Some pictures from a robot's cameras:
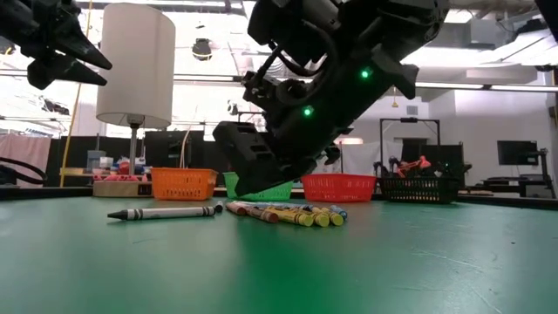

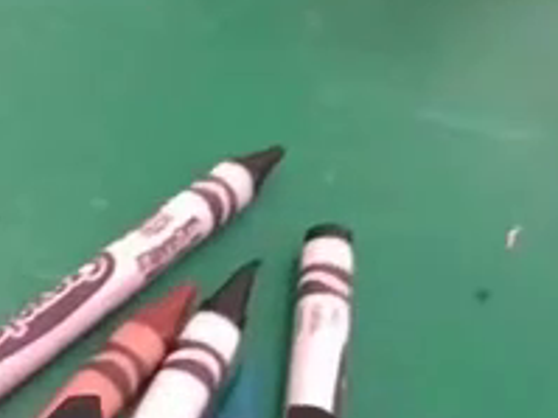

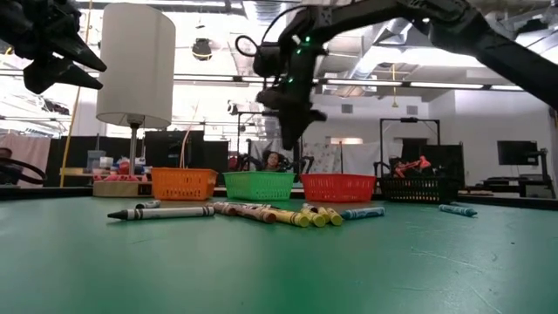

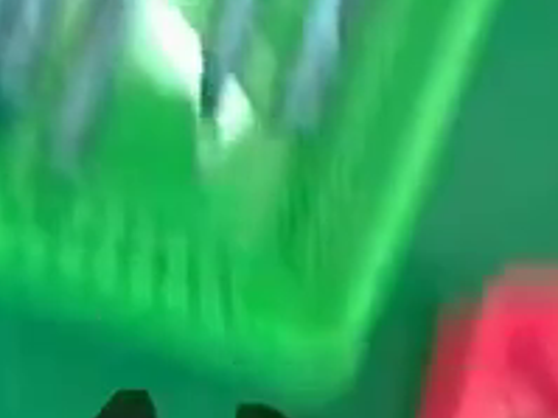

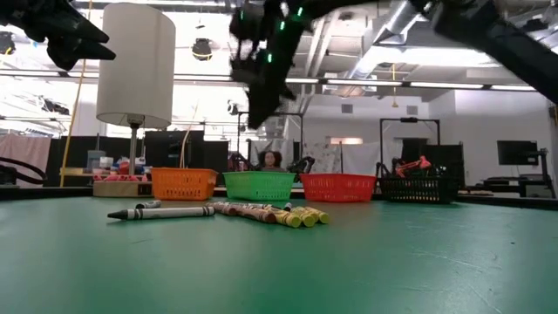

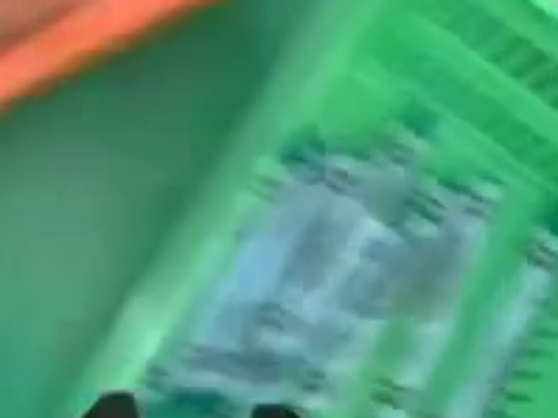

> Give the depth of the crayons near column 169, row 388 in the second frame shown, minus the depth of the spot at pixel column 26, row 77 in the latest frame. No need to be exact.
-81 millimeters
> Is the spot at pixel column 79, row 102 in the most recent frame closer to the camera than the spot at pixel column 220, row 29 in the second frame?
No
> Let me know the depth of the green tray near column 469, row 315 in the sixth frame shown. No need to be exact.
266 millimeters
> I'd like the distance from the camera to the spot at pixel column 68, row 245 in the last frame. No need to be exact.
251 millimeters
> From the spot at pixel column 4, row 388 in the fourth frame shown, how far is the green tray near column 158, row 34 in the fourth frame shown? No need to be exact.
88 millimeters
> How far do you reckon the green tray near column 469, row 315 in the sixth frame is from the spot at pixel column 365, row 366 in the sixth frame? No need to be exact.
35 millimeters
